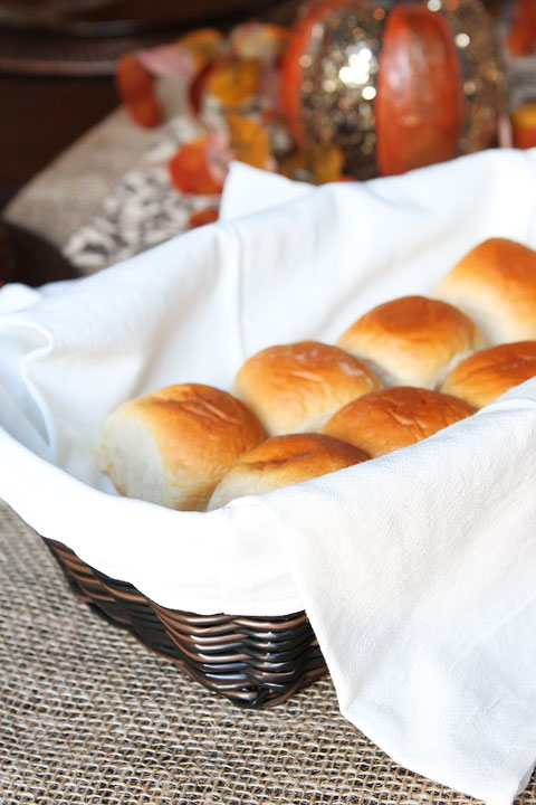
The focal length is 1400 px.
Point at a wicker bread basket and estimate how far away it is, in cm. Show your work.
Pixel: (208, 637)
Opposite edges: (45, 541), (313, 680)
Apparent span = √((313 - 45)² + (680 - 541)²) = 302 px
Real span ≈ 11.6 cm
Depth = focal length · real span / apparent span = 1400 · 11.6 / 302 = 53.8 cm
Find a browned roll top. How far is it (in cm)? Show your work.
Pixel: (285, 465)
Opposite edges: (214, 490), (352, 445)
Apparent span = √((352 - 214)² + (490 - 445)²) = 145 px
Real span ≈ 5.8 cm
Depth = focal length · real span / apparent span = 1400 · 5.8 / 145 = 56.0 cm
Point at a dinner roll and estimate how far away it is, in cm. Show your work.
Pixel: (176, 444)
Opposite edges: (101, 466), (257, 419)
Apparent span = √((257 - 101)² + (466 - 419)²) = 163 px
Real span ≈ 6.9 cm
Depth = focal length · real span / apparent span = 1400 · 6.9 / 163 = 59.3 cm
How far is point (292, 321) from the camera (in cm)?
69.2
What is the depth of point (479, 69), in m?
0.844
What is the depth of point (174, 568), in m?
0.489
